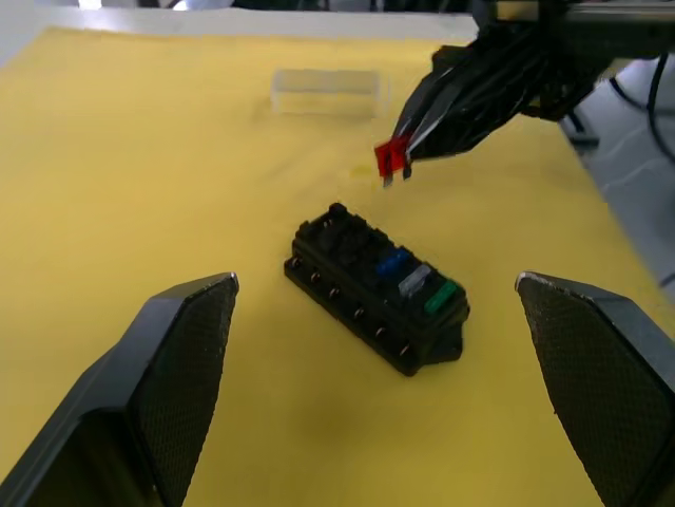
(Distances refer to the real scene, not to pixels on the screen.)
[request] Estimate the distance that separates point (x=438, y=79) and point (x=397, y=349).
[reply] About 4.6 inches
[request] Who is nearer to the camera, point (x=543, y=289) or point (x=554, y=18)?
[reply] Point (x=543, y=289)
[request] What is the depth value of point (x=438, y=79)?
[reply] About 6.6 inches
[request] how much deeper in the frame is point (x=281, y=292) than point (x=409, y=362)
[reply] About 1.8 inches
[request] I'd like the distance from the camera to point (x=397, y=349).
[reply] About 7.5 inches
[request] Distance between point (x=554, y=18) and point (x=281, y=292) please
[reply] About 7.1 inches
